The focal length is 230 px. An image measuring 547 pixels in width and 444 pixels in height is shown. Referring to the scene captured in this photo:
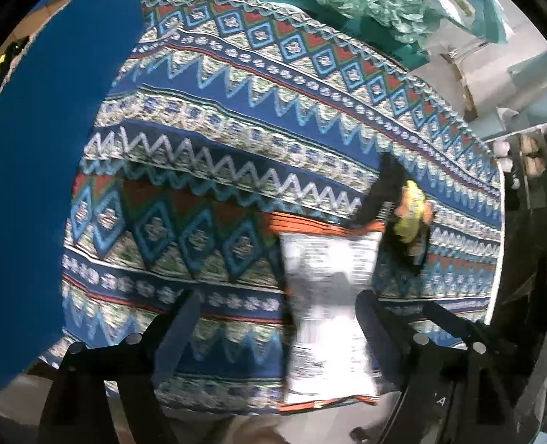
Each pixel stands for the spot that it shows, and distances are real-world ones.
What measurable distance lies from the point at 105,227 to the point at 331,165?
0.631ft

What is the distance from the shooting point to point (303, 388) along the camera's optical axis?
132mm

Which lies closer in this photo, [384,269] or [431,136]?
[384,269]

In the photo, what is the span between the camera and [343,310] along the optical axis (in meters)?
0.138

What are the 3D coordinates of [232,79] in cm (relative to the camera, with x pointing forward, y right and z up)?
(16.6, -3.5, 12.2)

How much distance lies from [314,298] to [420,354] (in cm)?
8.7

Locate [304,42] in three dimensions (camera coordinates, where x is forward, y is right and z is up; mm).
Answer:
(188, 32, 194)

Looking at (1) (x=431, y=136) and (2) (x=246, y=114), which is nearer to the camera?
(2) (x=246, y=114)

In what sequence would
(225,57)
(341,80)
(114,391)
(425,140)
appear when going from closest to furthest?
(114,391) → (225,57) → (341,80) → (425,140)

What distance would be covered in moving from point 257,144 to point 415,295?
0.780 ft

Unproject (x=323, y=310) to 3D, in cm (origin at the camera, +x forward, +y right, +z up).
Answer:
(13.8, 3.2, -5.8)

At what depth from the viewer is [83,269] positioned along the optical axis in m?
0.121

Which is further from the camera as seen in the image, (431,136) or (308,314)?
(431,136)

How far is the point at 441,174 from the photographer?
252 millimetres

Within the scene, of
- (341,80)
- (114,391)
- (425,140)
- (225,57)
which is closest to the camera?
(114,391)

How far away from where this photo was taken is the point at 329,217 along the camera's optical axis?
197 millimetres

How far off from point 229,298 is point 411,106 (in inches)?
12.06

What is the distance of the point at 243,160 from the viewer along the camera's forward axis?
6.73 inches

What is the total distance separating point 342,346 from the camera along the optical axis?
0.132 metres

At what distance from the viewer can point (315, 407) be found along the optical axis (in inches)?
5.46

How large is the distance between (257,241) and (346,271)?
0.070 metres

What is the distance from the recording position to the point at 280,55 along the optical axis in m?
0.184

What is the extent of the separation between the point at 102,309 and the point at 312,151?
0.213 m
